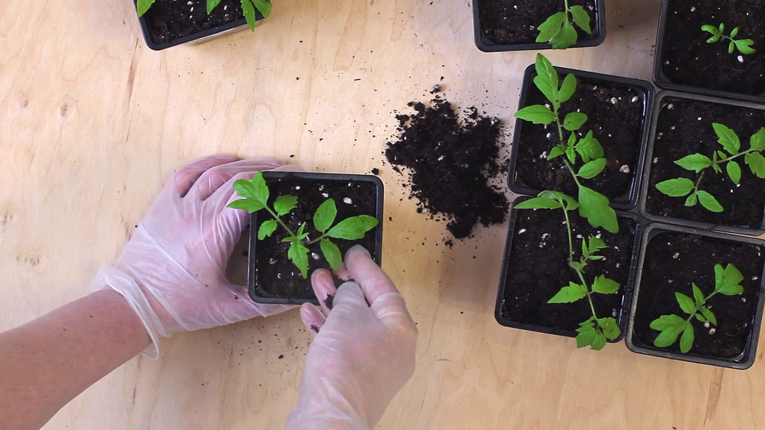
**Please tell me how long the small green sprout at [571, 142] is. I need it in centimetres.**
11.6cm.

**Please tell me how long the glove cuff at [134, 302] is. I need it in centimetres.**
7.5cm.

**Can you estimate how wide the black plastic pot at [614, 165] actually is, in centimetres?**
9.3cm.

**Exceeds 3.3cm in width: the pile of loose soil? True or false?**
True.

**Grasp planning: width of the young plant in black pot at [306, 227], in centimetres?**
9.9cm.

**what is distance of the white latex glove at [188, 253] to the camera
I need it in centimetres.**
50.1cm.

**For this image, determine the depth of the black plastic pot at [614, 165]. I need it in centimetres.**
46.4cm.

